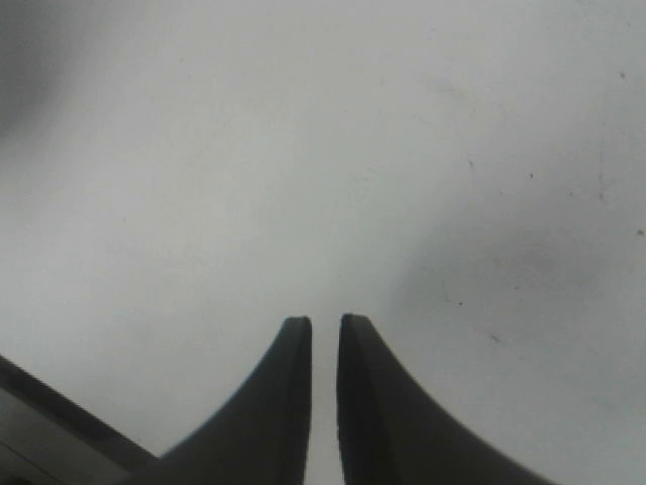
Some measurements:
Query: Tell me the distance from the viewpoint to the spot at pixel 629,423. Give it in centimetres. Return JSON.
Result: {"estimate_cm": 23.5}
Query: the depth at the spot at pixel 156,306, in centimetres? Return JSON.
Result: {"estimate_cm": 25.0}
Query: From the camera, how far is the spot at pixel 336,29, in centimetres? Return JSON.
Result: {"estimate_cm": 24.1}
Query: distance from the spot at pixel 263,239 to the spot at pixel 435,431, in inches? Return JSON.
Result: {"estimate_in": 7.1}
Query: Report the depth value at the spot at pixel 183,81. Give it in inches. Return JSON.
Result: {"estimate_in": 9.7}
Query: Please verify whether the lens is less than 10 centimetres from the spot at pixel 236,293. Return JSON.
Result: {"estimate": false}
